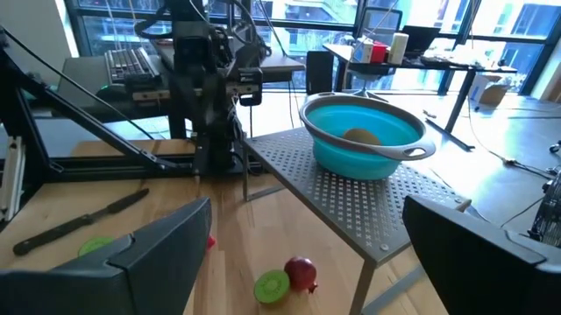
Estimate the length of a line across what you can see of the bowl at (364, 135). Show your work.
Physical span ≈ 16.8 cm
Edges: (307, 128), (433, 152)
Apparent span = √((433 - 307)² + (152 - 128)²) = 128 px
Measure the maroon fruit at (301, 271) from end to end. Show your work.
Physical span ≈ 4.7 cm
Edges: (301, 257), (301, 291)
Apparent span = 291 - 257 = 34 px
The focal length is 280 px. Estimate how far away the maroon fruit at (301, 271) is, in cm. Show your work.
Distance from the camera = focal length · physical span / apparent span = 280 · 4.7 / 34 = 38.7 cm
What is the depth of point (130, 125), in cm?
82.7
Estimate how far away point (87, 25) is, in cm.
297.5
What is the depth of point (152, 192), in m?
0.58
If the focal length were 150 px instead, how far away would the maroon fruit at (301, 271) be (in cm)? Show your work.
Distance from the camera = focal length · physical span / apparent span = 150 · 4.7 / 34 = 20.7 cm
